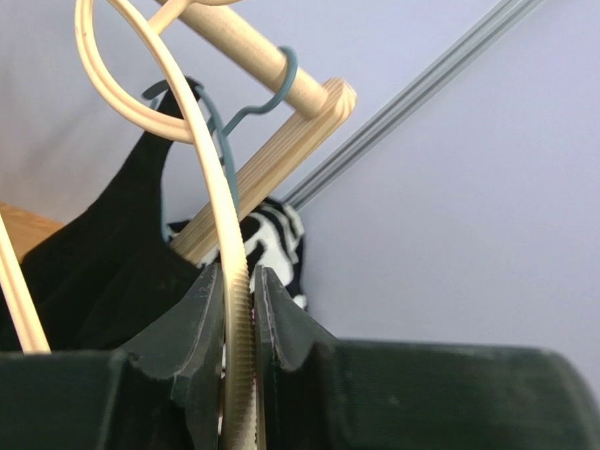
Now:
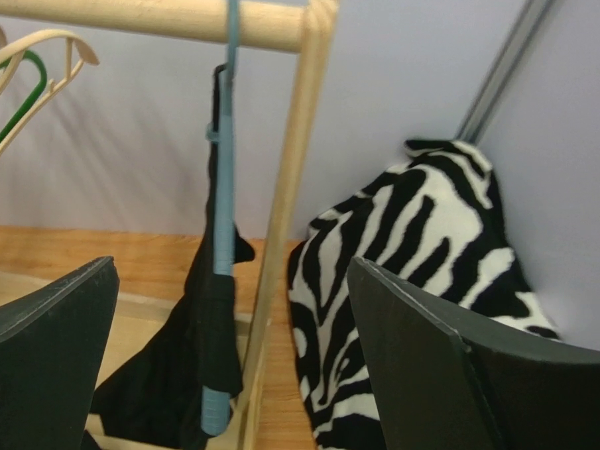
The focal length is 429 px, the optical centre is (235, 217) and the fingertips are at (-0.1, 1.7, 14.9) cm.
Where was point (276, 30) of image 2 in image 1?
[309, 99]
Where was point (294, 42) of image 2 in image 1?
[313, 113]
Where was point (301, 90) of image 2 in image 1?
[302, 147]
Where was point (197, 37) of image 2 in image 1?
[252, 72]
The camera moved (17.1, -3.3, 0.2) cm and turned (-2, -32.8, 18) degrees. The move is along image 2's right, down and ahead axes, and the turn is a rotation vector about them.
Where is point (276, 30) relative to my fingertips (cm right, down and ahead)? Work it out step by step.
Same point in image 1: (309, 99)
Lens distortion: small
With the camera's turn undone = (309, 99) rotated by (2, 32.8, -18) degrees = (562, -24)
Disparity in x = 562 - 276 = 286 px
Pixels from centre = 562 - 235 = 327 px
Depth = (focal length * move right - pixels from centre * move ahead) / disparity = (429 * 17.1 - 327 * 0.2) / 286 = (7335.9 - 65.4) / 286 = 7270.5 / 286 = 25.4 cm
Right of the camera = (x - centre x) * depth / focal length = (276 - 235) * 25.4 / 429 = 2.4 cm
Down from the camera = (y - centre y) * depth / focal length = (30 - 217) * 25.4 / 429 = -11.1 cm
Offset = (right, down, depth) - fingertips = (2.4, -11.1, 25.4) - (-0.1, 1.7, 14.9) = (2.5, -12.8, 10.5) cm
Between the fingers? no
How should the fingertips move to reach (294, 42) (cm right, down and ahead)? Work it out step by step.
Same point in image 1: (313, 113)
Lens distortion: small
With the camera's turn undone = (313, 113) rotated by (2, 32.8, -18) degrees = (574, -11)
Disparity in x = 574 - 294 = 280 px
Pixels from centre = 574 - 235 = 339 px
Depth = (focal length * move right - pixels from centre * move ahead) / disparity = (429 * 17.1 - 339 * 0.2) / 280 = (7335.9 - 67.8) / 280 = 7268.1 / 280 = 26.0 cm
Right of the camera = (x - centre x) * depth / focal length = (294 - 235) * 26.0 / 429 = 3.6 cm
Down from the camera = (y - centre y) * depth / focal length = (42 - 217) * 26.0 / 429 = -10.6 cm
Offset = (right, down, depth) - fingertips = (3.6, -10.6, 26.0) - (-0.1, 1.7, 14.9) = (3.7, -12.3, 11.1) cm
Between the fingers? no
